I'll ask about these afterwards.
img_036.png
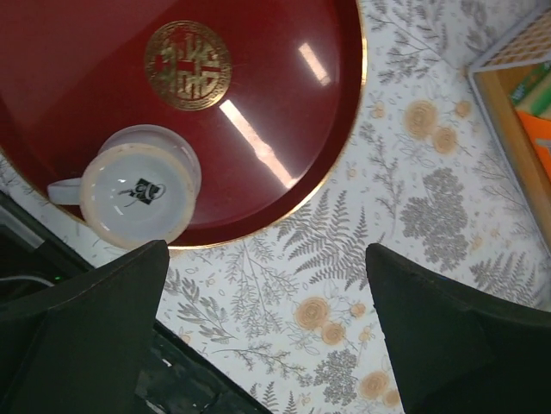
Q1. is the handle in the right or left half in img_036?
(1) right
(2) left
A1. (2)

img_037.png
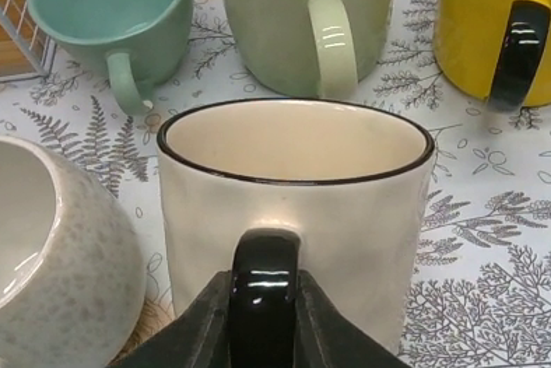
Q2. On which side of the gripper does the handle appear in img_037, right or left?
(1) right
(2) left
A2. (1)

